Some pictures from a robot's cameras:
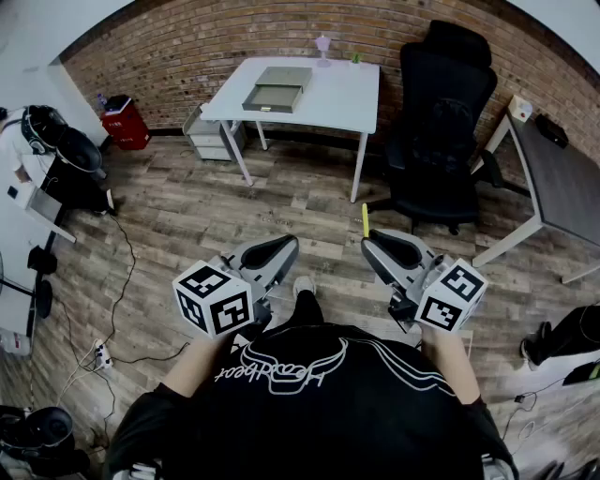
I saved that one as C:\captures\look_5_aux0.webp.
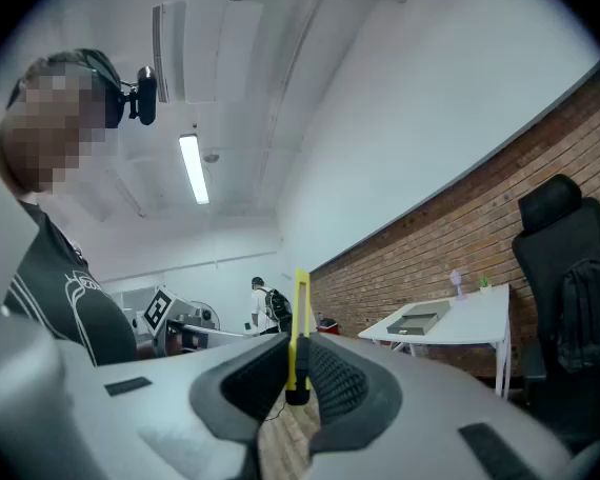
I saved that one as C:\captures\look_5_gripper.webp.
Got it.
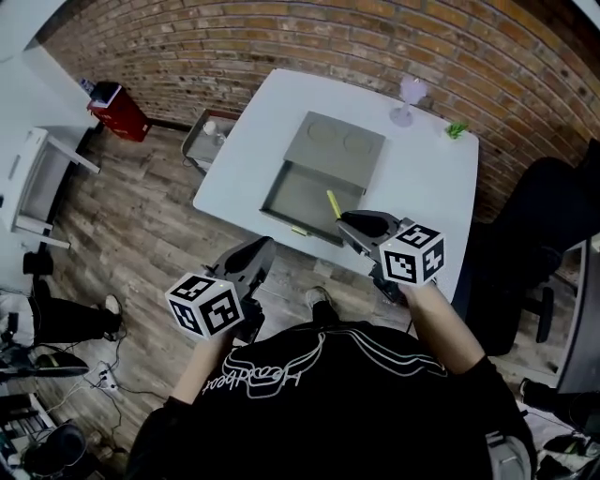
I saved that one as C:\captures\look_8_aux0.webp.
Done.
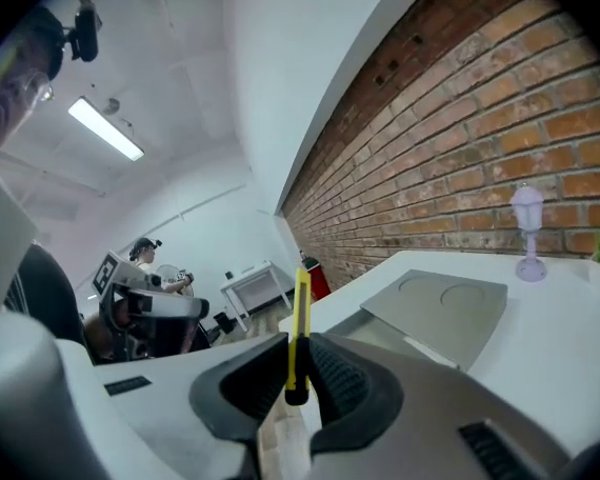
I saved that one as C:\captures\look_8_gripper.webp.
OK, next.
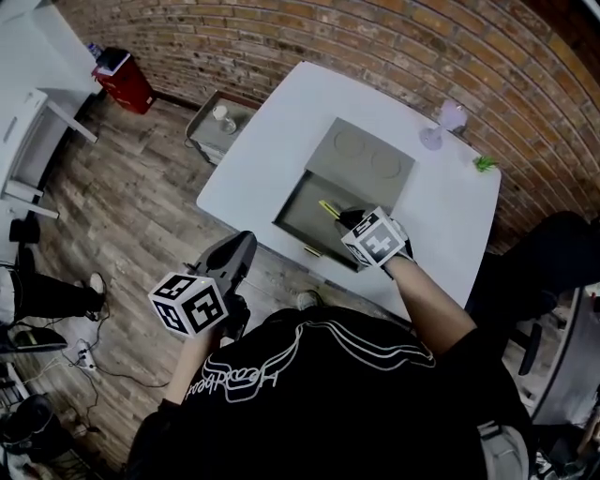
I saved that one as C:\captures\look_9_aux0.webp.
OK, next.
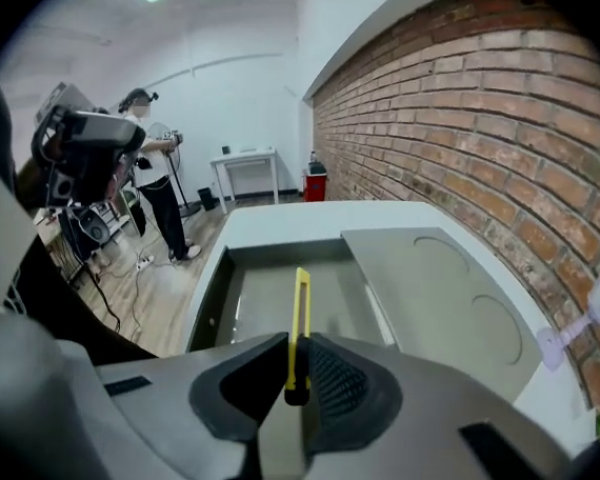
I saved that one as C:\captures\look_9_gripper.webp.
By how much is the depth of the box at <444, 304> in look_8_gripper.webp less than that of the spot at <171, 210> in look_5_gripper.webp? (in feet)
7.9 ft.

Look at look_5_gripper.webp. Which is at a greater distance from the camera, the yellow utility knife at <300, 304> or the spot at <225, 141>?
The spot at <225, 141>.

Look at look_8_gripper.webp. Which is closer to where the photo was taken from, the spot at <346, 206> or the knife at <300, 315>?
The knife at <300, 315>.

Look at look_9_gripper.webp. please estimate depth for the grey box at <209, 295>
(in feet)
0.5 ft.

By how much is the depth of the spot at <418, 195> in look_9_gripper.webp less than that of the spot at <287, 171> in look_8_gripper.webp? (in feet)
2.1 ft.

